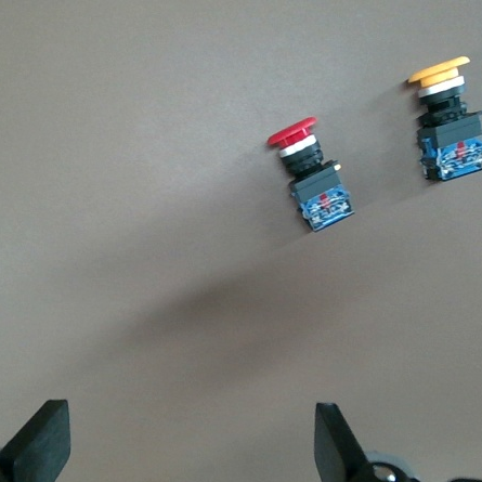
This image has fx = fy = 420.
### To aim at the red-capped button, where should the TCP go, across and up or down (meters)? Return JSON. Count left and down as positive.
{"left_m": -0.064, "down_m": -0.135}

### How far should I advance the hand so its fingertips are level with the red-capped button (meters)? Return JSON.
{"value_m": 0.149}

